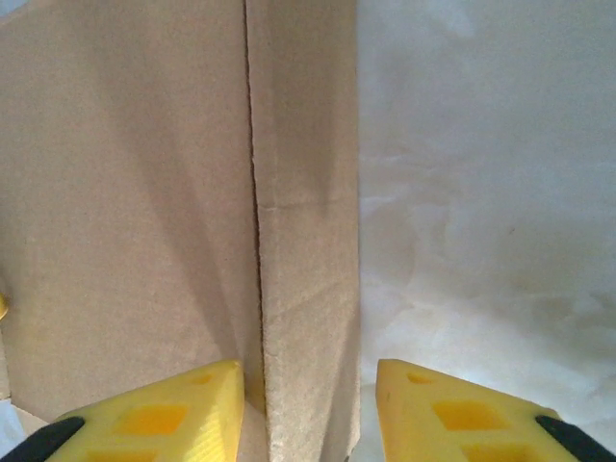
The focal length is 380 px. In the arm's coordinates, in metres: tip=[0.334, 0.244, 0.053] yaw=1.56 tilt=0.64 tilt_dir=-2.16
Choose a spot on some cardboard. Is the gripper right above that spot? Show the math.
Cardboard: pixel (178, 172)
Spot straight below the gripper: (310, 378)
Gap right in the image ≈ -0.039 m
Gap up in the image ≈ 0.051 m
Image right, in the arm's axes = (cos(yaw), sin(yaw)) = (cos(1.56), sin(1.56)) = (0.011, 1.000)
Image up, in the arm's axes = (-sin(yaw), cos(yaw)) = (-1.000, 0.011)
Move = gap right * image right + gap up * image up = -0.039 * (0.011, 1.000) + 0.051 * (-1.000, 0.011) = (-0.051, -0.038) m
New position = tip + move = (0.334, 0.244) + (-0.051, -0.038) = (0.283, 0.206) m
Distance to move = sqrt((-0.051)^2 + (-0.038)^2) = 0.064 m
Lined up (within 0.02 m)? 0.064 >= 0.02, so no
